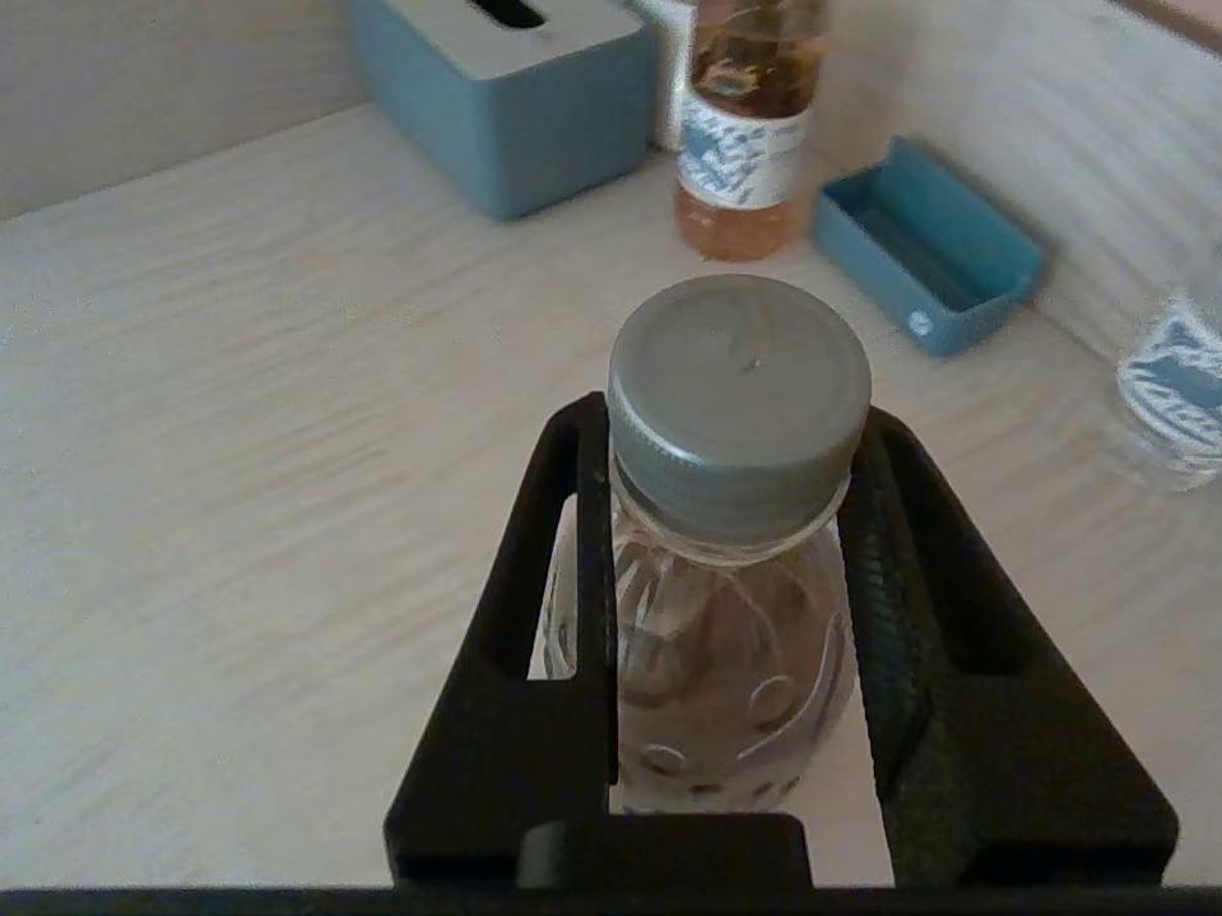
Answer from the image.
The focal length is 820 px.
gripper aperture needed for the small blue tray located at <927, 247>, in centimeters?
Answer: Maybe 7.7 centimeters.
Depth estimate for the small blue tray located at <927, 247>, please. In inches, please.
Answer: It's about 17.6 inches away.
